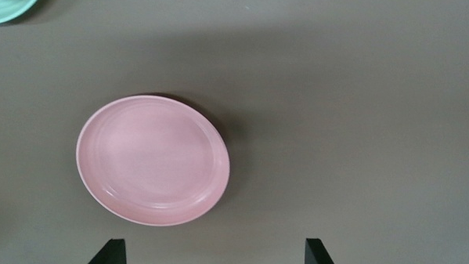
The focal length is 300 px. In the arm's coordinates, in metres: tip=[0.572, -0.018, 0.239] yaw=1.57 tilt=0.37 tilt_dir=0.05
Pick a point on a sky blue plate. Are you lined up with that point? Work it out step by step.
Sky blue plate: pixel (4, 9)
Spot straight below the gripper: (222, 93)
Error right in the picture ≈ -0.229 m
Error up in the picture ≈ 0.108 m
Picture right, in the arm's axes = (cos(yaw), sin(yaw)) = (cos(1.57), sin(1.57)) = (0.001, 1.000)
Picture up, in the arm's axes = (-sin(yaw), cos(yaw)) = (-1.000, 0.001)
Move = error right × picture right + error up × picture up = -0.229 × (0.001, 1.000) + 0.108 × (-1.000, 0.001) = (-0.108, -0.229) m
Goal = tip + move = (0.572, -0.018) + (-0.108, -0.229) = (0.464, -0.247) m
Distance to move = √((-0.108)² + (-0.229)²) = 0.253 m
Lined up (within 0.02 m)? 0.253 ≥ 0.02, so no
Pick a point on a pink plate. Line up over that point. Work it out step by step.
Pink plate: pixel (153, 162)
Spot straight below the gripper: (222, 93)
Error right in the picture ≈ -0.100 m
Error up in the picture ≈ -0.096 m
Picture right, in the arm's axes = (cos(yaw), sin(yaw)) = (cos(1.57), sin(1.57)) = (0.001, 1.000)
Picture up, in the arm's axes = (-sin(yaw), cos(yaw)) = (-1.000, 0.001)
Move = error right × picture right + error up × picture up = -0.100 × (0.001, 1.000) + (-0.096) × (-1.000, 0.001) = (0.096, -0.100) m
Goal = tip + move = (0.572, -0.018) + (0.096, -0.100) = (0.668, -0.118) m
Distance to move = √(0.096² + (-0.100)²) = 0.139 m
Already lined up (within 0.02 m)? 0.139 ≥ 0.02, so no
